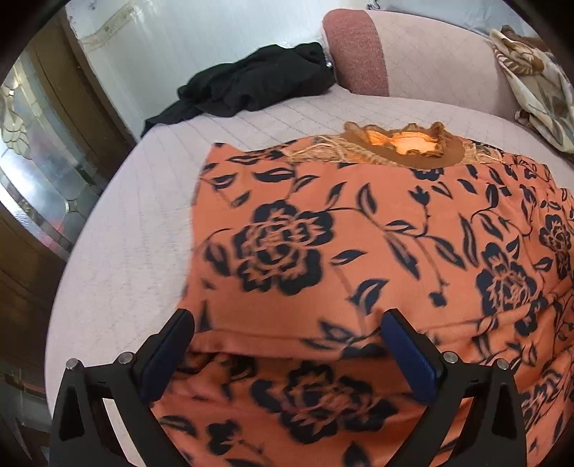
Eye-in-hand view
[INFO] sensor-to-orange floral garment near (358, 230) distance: 14.4cm
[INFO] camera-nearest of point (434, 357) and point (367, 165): Point (434, 357)
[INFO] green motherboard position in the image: Can't see any green motherboard
